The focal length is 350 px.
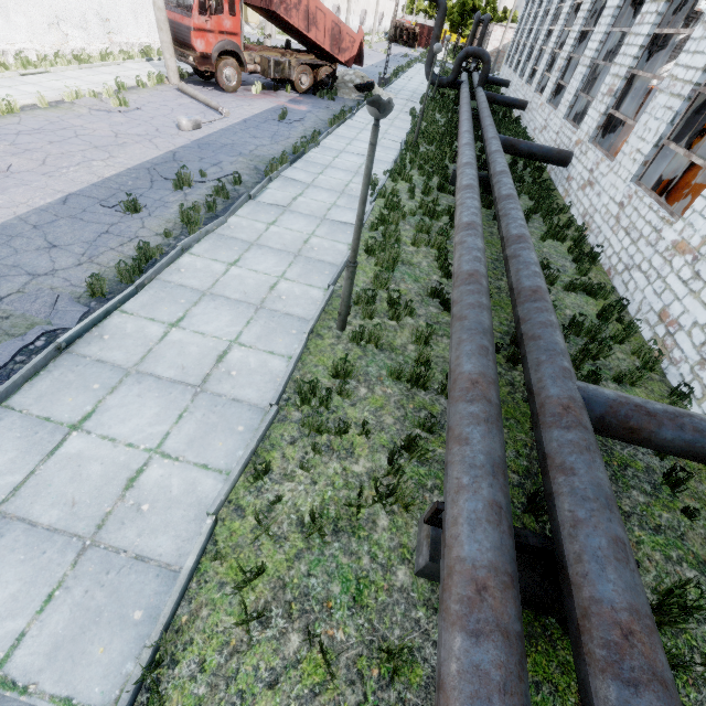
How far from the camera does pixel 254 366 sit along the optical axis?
5.28 metres

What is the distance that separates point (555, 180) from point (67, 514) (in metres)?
18.3

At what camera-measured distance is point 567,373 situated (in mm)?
4281

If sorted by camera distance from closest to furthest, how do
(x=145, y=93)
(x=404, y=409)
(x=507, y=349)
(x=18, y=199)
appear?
(x=404, y=409) → (x=507, y=349) → (x=18, y=199) → (x=145, y=93)

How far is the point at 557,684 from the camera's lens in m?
3.20

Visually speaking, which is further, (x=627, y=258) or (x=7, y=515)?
(x=627, y=258)

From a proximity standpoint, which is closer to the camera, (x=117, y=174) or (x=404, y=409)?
(x=404, y=409)

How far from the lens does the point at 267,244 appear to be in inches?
307

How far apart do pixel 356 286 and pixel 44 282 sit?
536 centimetres

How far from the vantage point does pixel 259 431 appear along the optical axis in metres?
4.37

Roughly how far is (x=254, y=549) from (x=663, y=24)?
58.2 feet

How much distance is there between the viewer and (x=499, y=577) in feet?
8.39

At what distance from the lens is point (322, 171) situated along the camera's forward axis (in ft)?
37.9

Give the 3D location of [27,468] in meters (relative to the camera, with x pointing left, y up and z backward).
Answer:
(3.49, -1.23, -3.78)

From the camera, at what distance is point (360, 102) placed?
2062 centimetres

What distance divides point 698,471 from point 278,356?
21.2 feet

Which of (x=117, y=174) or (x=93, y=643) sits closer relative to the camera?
(x=93, y=643)

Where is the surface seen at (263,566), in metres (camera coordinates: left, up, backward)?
(0.83, -1.98, -3.28)

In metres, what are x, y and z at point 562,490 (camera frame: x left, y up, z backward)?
(-1.96, -1.29, -3.31)

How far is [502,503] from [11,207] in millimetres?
10247

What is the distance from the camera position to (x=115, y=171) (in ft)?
30.1

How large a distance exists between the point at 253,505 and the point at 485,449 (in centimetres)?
253

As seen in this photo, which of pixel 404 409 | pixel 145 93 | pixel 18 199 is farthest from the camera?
pixel 145 93
